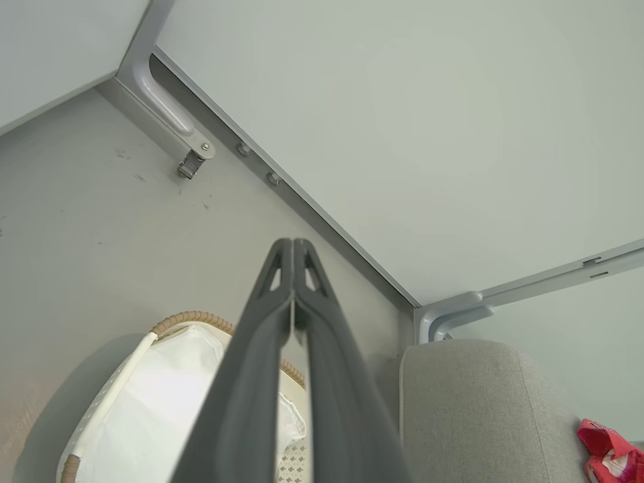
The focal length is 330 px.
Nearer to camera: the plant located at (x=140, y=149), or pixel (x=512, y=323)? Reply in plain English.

I can't see the plant here.

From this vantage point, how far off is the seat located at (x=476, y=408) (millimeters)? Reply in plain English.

The depth is 558 millimetres.

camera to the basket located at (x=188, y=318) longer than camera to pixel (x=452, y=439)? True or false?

false

